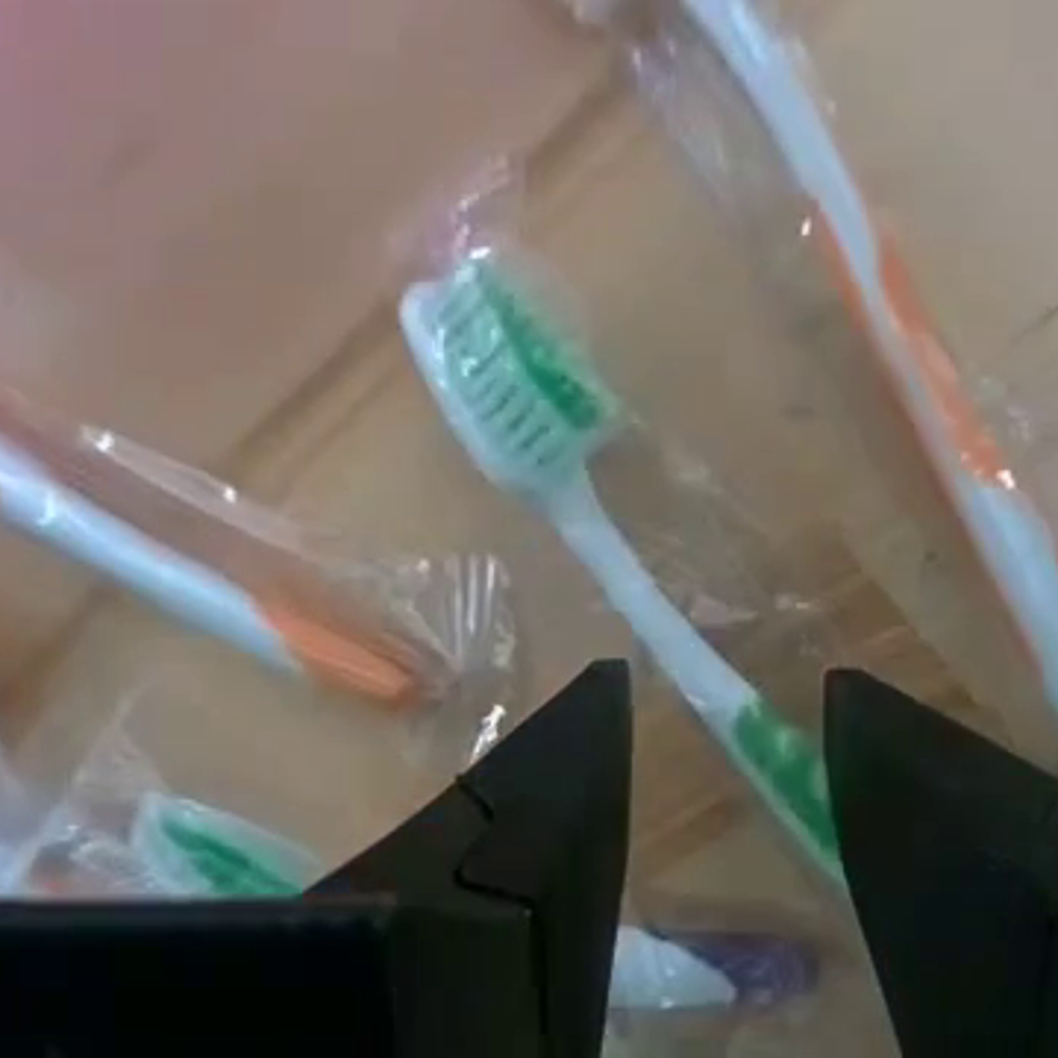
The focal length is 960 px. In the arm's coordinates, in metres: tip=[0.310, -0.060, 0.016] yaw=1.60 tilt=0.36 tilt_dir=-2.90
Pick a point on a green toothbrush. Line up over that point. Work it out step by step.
Green toothbrush: at (630, 598)
Going straight down, the gripper lands at: (727, 689)
Error right in the picture ≈ -0.013 m
Error up in the picture ≈ 0.011 m
Picture right, in the arm's axes = (cos(yaw), sin(yaw)) = (cos(1.60), sin(1.60)) = (-0.029, 1.000)
Picture up, in the arm's axes = (-sin(yaw), cos(yaw)) = (-1.000, -0.029)
Move = error right · picture right + error up · picture up = -0.013 · (-0.029, 1.000) + 0.011 · (-1.000, -0.029) = (-0.011, -0.013) m
New position = tip + move = (0.310, -0.060) + (-0.011, -0.013) = (0.299, -0.073) m
Distance to move = √((-0.011)² + (-0.013)²) = 0.017 m
Lined up before moving (within 0.02 m)? 0.017 < 0.02, so yes
